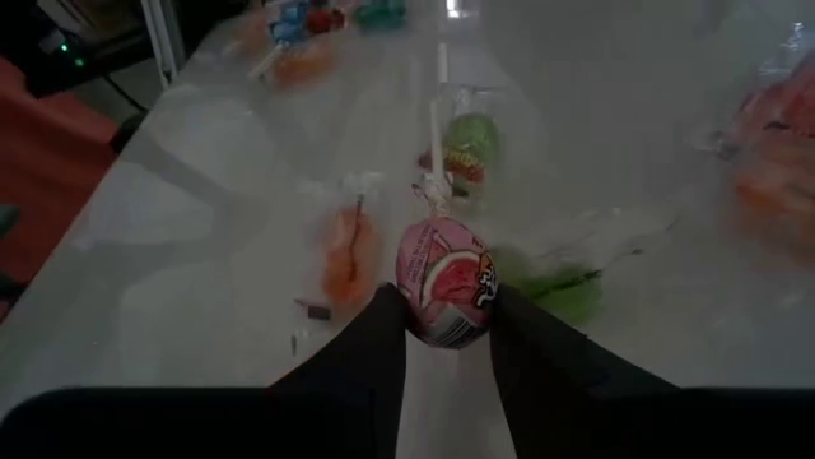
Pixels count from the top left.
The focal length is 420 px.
1. If tape were laid horizontally from the left edge of the picture, which would it reach only using more tape, the green lollipop at column 471, row 145 or the orange sweet?
the green lollipop
2. If you widened the canvas to add room next to the green lollipop at column 471, row 145 on the side away from the orange sweet, which edge would you extend, right or left?
right
